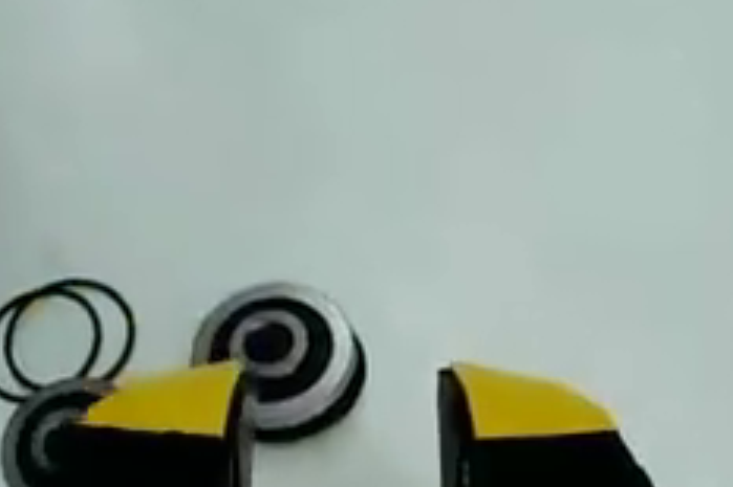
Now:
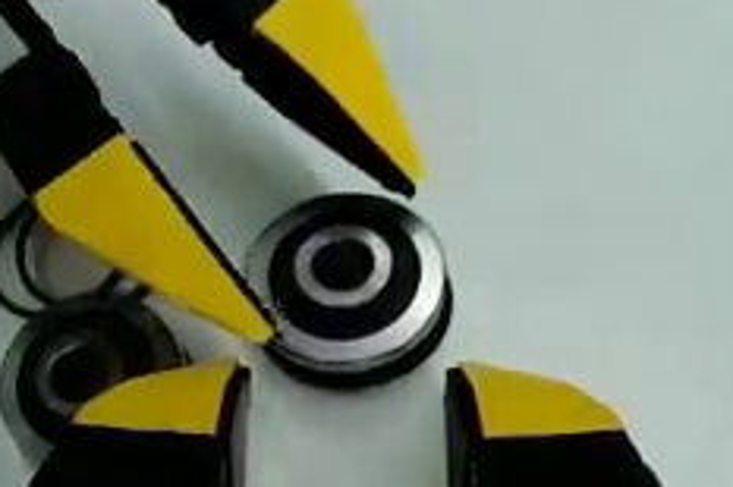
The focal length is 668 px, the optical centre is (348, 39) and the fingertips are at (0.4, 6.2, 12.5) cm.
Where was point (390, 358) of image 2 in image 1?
[313, 415]
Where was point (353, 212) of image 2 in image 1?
[276, 299]
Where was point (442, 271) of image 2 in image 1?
[352, 343]
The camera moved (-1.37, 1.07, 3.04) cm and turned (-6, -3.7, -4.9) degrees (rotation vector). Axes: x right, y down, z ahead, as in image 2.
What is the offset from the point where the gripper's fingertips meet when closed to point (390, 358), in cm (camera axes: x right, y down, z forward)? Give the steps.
Match in image 1: (313, 415)
Lens distortion: too large to triangulate
Depth by eye ≈ 12.2 cm
Right of the camera ≈ 0.8 cm
Down from the camera ≈ 6.4 cm
From the fingertips = (right, down, depth) - fingertips = (0.8, 6.4, 12.2) - (0.4, 6.2, 12.5) = (0.4, 0.2, -0.3) cm
Would closing now pinch that exact spot? yes
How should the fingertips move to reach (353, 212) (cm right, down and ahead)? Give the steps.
Match in image 1: (276, 299)
Lens distortion: too large to triangulate
Depth by eye ≈ 14.4 cm
Right of the camera = (x - centre x) · depth / focal length = (353 - 348) · 14.4 / 668 = 0.1 cm
Down from the camera = (y - centre y) · depth / focal length = (212 - 39) · 14.4 / 668 = 3.7 cm
From the fingertips = (right, down, depth) - fingertips = (0.1, 3.7, 14.4) - (0.4, 6.2, 12.5) = (-0.3, -2.5, 1.9) cm
Would closing now pinch that exact spot? no
